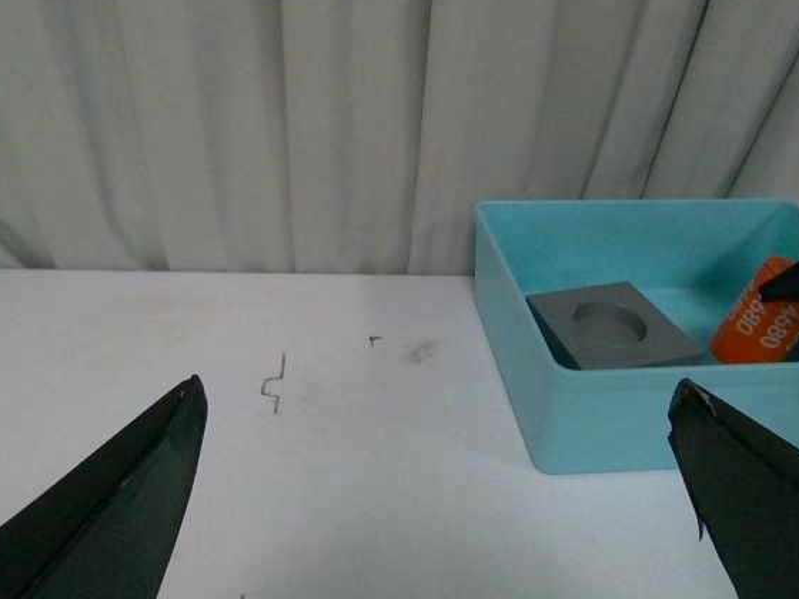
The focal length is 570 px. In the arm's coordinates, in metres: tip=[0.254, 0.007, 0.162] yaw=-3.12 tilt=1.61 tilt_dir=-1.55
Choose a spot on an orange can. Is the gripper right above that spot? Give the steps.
Orange can: at (761, 331)
Going straight down, the gripper lands: below the picture
Gap right in the picture ≈ 0.285 m
Gap up in the picture ≈ 0.265 m
Picture right, in the arm's axes = (cos(yaw), sin(yaw)) = (cos(-3.12), sin(-3.12)) = (-1.000, -0.022)
Picture up, in the arm's axes = (-sin(yaw), cos(yaw)) = (0.022, -1.000)
Move = gap right · picture right + gap up · picture up = 0.285 · (-1.000, -0.022) + 0.265 · (0.022, -1.000) = (-0.279, -0.271) m
Goal = tip + move = (0.254, 0.007) + (-0.279, -0.271) = (-0.025, -0.264) m
Length of the move = √((-0.279)² + (-0.271)²) = 0.389 m
Lined up (within 0.02 m)? 0.389 ≥ 0.02, so no
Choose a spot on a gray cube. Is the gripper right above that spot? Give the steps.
Gray cube: at (598, 327)
Going straight down, the gripper lands: below the picture
Gap right in the picture ≈ 0.166 m
Gap up in the picture ≈ 0.271 m
Picture right, in the arm's axes = (cos(yaw), sin(yaw)) = (cos(-3.12), sin(-3.12)) = (-1.000, -0.022)
Picture up, in the arm's axes = (-sin(yaw), cos(yaw)) = (0.022, -1.000)
Move = gap right · picture right + gap up · picture up = 0.166 · (-1.000, -0.022) + 0.271 · (0.022, -1.000) = (-0.160, -0.275) m
Goal = tip + move = (0.254, 0.007) + (-0.160, -0.275) = (0.094, -0.268) m
Length of the move = √((-0.160)² + (-0.275)²) = 0.318 m
Lined up (within 0.02 m)? 0.318 ≥ 0.02, so no
